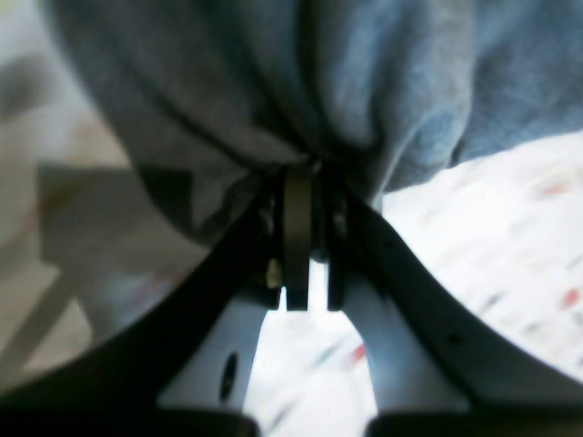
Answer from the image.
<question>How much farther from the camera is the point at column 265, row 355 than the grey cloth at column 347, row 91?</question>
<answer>2.9cm more distance.</answer>
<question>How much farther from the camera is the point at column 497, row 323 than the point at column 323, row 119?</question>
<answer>4.9cm more distance.</answer>
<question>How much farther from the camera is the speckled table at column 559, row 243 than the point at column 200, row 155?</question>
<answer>4.1cm more distance.</answer>
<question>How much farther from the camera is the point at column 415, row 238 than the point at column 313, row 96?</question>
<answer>3.0cm more distance.</answer>
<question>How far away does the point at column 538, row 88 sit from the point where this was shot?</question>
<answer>About 11.4cm from the camera.</answer>
